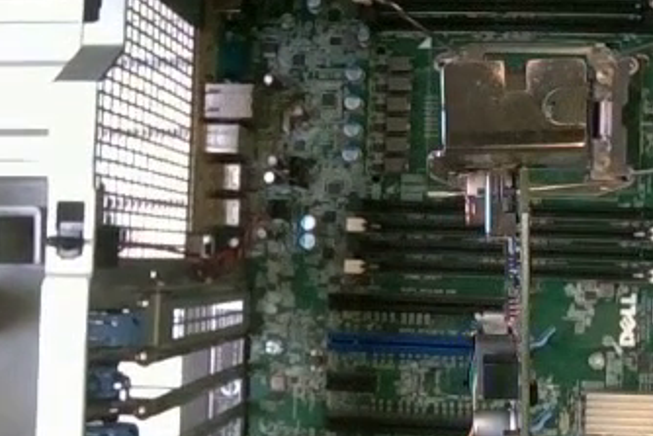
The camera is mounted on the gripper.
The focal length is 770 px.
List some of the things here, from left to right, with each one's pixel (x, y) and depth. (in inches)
blue expansion slot: [106, 329]; 10.8 in
blue expansion slot: [106, 384]; 10.6 in
black memory slot: [335, 419]; 15.5 in
blue expansion slot: [339, 341]; 15.5 in
black memory slot: [341, 302]; 15.5 in
black memory slot: [364, 382]; 15.4 in

